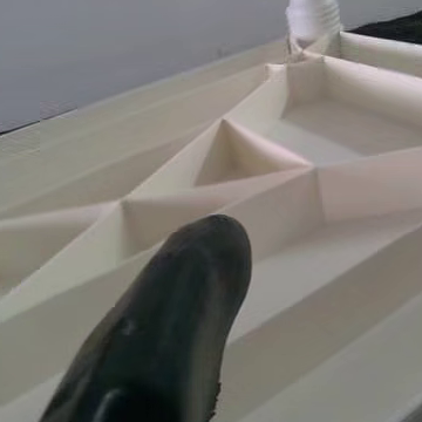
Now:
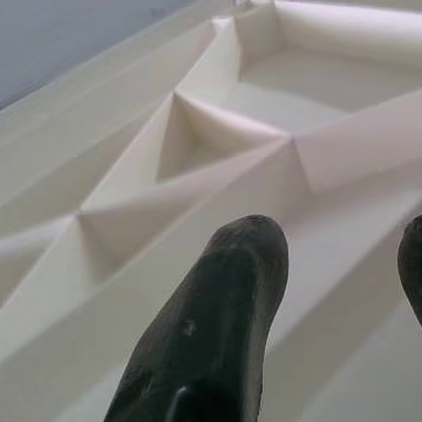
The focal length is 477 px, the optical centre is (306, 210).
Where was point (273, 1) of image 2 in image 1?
[323, 57]
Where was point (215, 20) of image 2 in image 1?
[270, 65]
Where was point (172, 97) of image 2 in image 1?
[220, 122]
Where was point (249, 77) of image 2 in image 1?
[290, 117]
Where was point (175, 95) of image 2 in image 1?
[223, 121]
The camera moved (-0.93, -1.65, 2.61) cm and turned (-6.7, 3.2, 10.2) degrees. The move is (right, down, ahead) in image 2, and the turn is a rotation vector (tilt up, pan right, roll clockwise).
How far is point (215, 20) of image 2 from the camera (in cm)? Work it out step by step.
Same point in image 1: (270, 65)
Lens distortion: small
Without the rotation = (270, 65) rotated by (6.7, -3.2, -10.2) degrees = (209, 12)
Disparity in y = 12 - 20 = -8 px, too small to triangulate
Depth: about 34.2 cm
